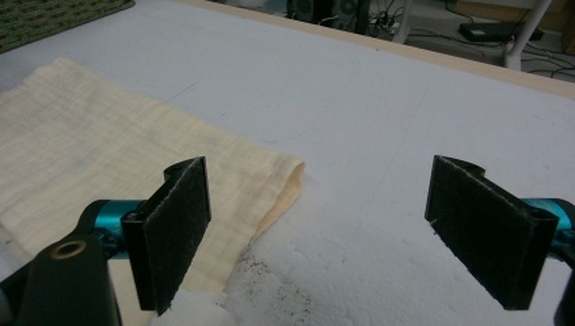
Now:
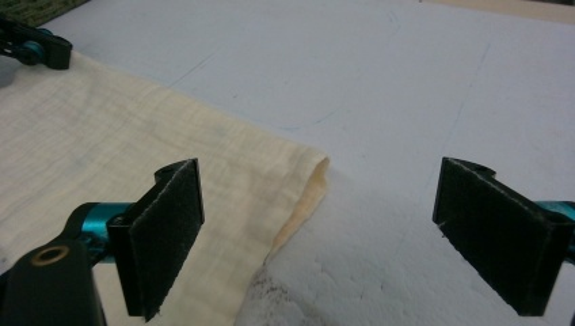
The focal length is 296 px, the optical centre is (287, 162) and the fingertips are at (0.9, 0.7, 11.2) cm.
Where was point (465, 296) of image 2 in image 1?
[405, 266]
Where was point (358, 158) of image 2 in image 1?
[326, 166]
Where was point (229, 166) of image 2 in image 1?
[222, 168]
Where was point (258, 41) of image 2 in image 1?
[242, 70]
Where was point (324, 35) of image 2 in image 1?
[299, 70]
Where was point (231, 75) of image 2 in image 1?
[221, 96]
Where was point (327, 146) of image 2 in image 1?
[301, 156]
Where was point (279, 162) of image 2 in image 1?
[264, 166]
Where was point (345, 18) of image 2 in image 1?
[316, 58]
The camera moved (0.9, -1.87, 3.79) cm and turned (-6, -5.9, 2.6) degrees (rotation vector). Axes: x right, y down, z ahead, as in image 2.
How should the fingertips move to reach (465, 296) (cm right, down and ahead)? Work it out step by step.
Match in image 1: (405, 266)
Lens distortion: small
With the camera's turn undone = (405, 266) rotated by (6, 5.9, -2.6) degrees = (442, 230)
Parallax in y = 230 - 296 = -66 px
Pixels from centre = 230 - 162 = 68 px
Depth = (focal length · move down - pixels from centre · move ahead) / parallax = (296 · (-1.87) - 68 · 3.79) / (-66) = (-553.52 - 257.72) / (-66) = -811.24 / (-66) = 12.3 cm
Right of the camera = (x - centre x) · depth / focal length = (465 - 287) · 12.3 / 296 = 7.4 cm
Down from the camera = (y - centre y) · depth / focal length = (296 - 162) · 12.3 / 296 = 5.6 cm
Offset = (right, down, depth) - fingertips = (7.4, 5.6, 12.3) - (0.9, 0.7, 11.2) = (6.5, 4.9, 1.1) cm
If I closed now, would that point be between the fingertips? no
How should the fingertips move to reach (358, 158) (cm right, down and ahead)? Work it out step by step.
Match in image 1: (326, 166)
Lens distortion: small
With the camera's turn undone = (326, 166) rotated by (6, 5.9, -2.6) degrees = (357, 132)
Parallax in y = 132 - 158 = -26 px
Pixels from centre = 132 - 162 = -30 px
Depth = (focal length · move down - pixels from centre · move ahead) / parallax = (296 · (-1.87) - (-30) · 3.79) / (-26) = (-553.52 - (-113.7)) / (-26) = -439.82 / (-26) = 16.9 cm
Right of the camera = (x - centre x) · depth / focal length = (358 - 287) · 16.9 / 296 = 4.1 cm
Down from the camera = (y - centre y) · depth / focal length = (158 - 162) · 16.9 / 296 = -0.2 cm
Offset = (right, down, depth) - fingertips = (4.1, -0.2, 16.9) - (0.9, 0.7, 11.2) = (3.2, -0.9, 5.7) cm
If I closed now, would that point be between the fingertips? no
